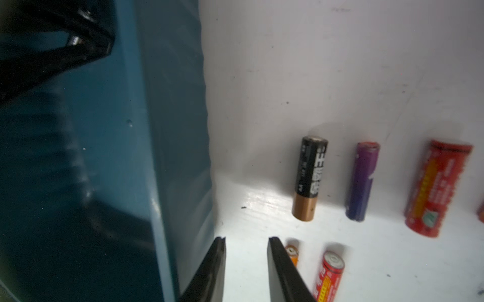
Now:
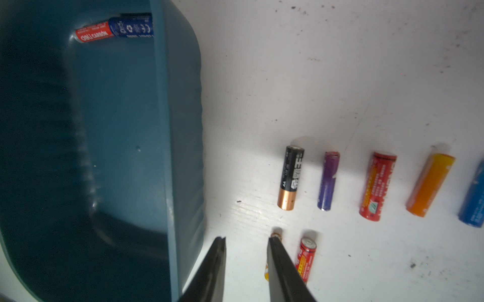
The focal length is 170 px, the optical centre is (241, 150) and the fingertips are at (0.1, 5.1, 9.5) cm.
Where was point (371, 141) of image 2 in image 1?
[427, 125]
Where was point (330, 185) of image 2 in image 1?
[364, 188]
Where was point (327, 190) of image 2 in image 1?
[360, 195]
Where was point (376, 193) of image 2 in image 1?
[436, 200]
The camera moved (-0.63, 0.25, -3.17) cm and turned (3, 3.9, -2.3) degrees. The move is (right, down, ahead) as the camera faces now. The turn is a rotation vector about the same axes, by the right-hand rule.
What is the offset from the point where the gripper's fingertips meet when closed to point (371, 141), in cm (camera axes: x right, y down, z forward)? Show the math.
In image 1: (427, 125)
Lens distortion: small
Corrected for the turn = (427, 125) rotated by (-3, -3.9, 2.3) degrees = (403, 142)
Disparity in x = 403 - 371 = 32 px
Pixels from centre = 403 - 241 = 162 px
Depth = (focal length * move right - pixels from centre * move ahead) / disparity = (170 * (-0.63) - 162 * (-3.17)) / 32 = (-107.1 - (-513.54)) / 32 = 406.44 / 32 = 12.7 cm
Right of the camera = (x - centre x) * depth / focal length = (371 - 241) * 12.7 / 170 = 9.7 cm
Down from the camera = (y - centre y) * depth / focal length = (141 - 150) * 12.7 / 170 = -0.7 cm
From the fingertips = (right, down, depth) - fingertips = (9.7, -0.7, 12.7) - (0.1, 5.1, 9.5) = (9.6, -5.8, 3.2) cm
If I closed now, would that point be between the fingertips? no
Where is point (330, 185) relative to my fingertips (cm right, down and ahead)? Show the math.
In image 1: (364, 188)
Lens distortion: small
Corrected for the turn = (364, 188) rotated by (-3, -3.9, 2.3) degrees = (347, 200)
Disparity in x = 347 - 330 = 17 px
Pixels from centre = 347 - 241 = 106 px
Depth = (focal length * move right - pixels from centre * move ahead) / disparity = (170 * (-0.63) - 106 * (-3.17)) / 17 = (-107.1 - (-336.02)) / 17 = 228.92 / 17 = 13.5 cm
Right of the camera ~ 7.0 cm
Down from the camera ~ 2.6 cm
From the fingertips = (right, down, depth) - fingertips = (7.0, 2.6, 13.5) - (0.1, 5.1, 9.5) = (6.9, -2.5, 4.0) cm
If I closed now, would that point be between the fingertips? no
